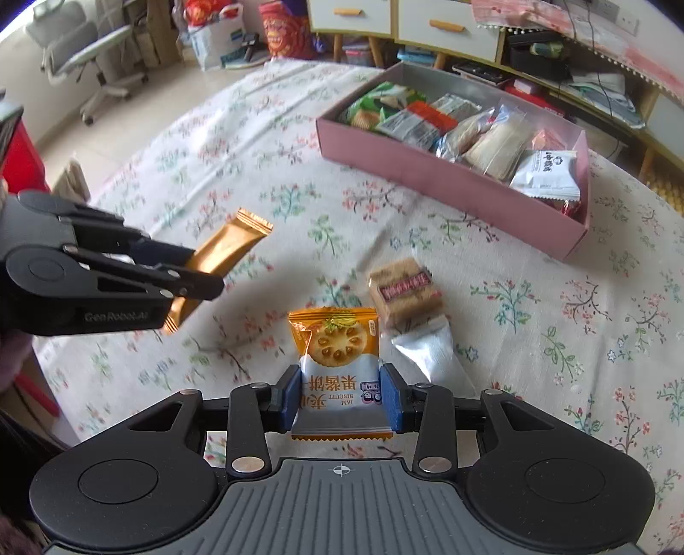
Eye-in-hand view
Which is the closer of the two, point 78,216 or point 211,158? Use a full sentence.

Of point 78,216 and point 211,158, nearest the camera position is point 78,216.

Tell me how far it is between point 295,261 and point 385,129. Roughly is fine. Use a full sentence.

The real-world distance between point 295,261 and point 385,129 is approximately 14 cm.

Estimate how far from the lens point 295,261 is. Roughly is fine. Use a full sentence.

The depth of point 295,261 is 24 cm.

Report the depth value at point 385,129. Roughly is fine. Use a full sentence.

The z-distance from the camera to point 385,129 is 25 cm.

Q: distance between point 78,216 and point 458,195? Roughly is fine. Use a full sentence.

The 3D distance between point 78,216 and point 458,195 comes to 28 cm.

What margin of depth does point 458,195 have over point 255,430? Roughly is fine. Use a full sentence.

The depth gap between point 255,430 and the farther point 458,195 is 17 cm.

